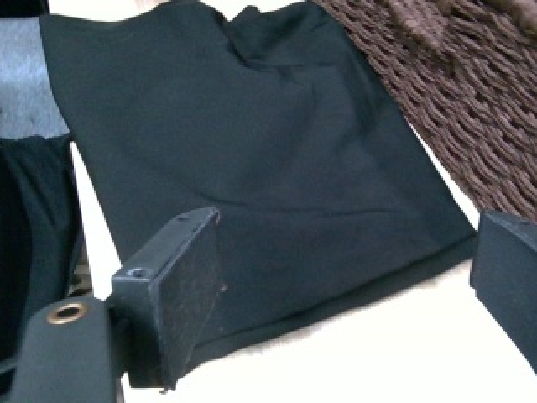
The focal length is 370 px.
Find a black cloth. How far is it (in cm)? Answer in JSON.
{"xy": [232, 115], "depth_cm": 23.6}
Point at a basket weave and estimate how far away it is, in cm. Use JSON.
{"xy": [524, 79], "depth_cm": 17.5}
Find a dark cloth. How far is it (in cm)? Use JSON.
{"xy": [17, 227], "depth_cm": 28.2}
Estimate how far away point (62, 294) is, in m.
0.274
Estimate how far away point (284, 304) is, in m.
0.189
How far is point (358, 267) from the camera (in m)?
0.200
